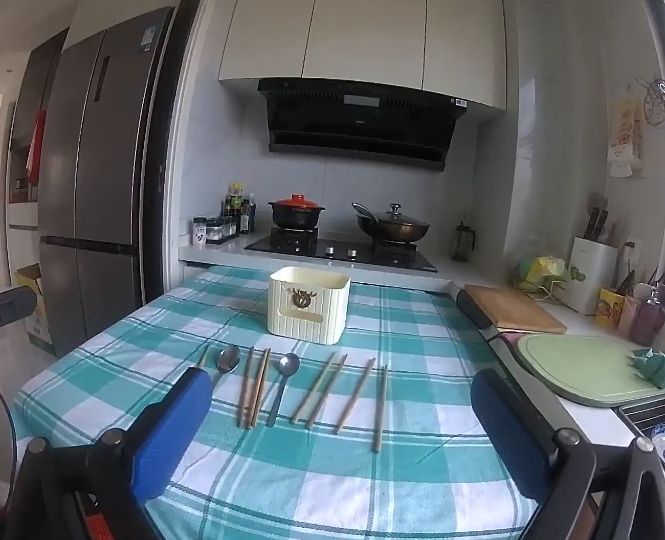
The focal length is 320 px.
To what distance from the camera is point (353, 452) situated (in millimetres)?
359

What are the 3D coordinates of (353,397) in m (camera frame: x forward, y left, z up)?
(0.482, -0.034, -0.207)

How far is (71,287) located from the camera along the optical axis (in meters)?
1.173

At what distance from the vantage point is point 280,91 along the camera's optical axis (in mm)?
1169

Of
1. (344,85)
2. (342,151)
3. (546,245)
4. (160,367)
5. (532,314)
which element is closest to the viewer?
(160,367)

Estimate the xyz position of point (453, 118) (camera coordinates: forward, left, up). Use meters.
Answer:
(1.249, -0.550, 0.697)

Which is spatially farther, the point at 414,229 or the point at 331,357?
the point at 414,229

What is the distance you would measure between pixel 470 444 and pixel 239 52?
1.561 meters

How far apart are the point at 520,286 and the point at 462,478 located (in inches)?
35.17

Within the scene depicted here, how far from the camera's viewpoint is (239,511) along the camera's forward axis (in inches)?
9.76

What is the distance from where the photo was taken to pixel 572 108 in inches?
32.37

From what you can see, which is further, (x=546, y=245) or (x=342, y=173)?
(x=342, y=173)

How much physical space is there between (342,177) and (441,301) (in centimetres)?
88.6

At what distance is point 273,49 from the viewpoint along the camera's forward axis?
1.106 metres

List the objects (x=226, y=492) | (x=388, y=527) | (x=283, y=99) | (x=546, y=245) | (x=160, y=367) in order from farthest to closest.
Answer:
(x=283, y=99)
(x=546, y=245)
(x=160, y=367)
(x=226, y=492)
(x=388, y=527)

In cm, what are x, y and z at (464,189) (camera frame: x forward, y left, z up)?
(153.4, -69.8, 42.9)

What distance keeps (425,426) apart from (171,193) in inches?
42.62

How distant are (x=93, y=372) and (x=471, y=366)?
73.5 centimetres

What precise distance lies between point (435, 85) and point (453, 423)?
1.229 meters

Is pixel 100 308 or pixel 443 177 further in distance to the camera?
pixel 443 177

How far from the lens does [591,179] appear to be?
0.835 metres

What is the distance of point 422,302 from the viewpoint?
0.973 m

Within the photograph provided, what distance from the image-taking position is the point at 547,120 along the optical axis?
959 mm
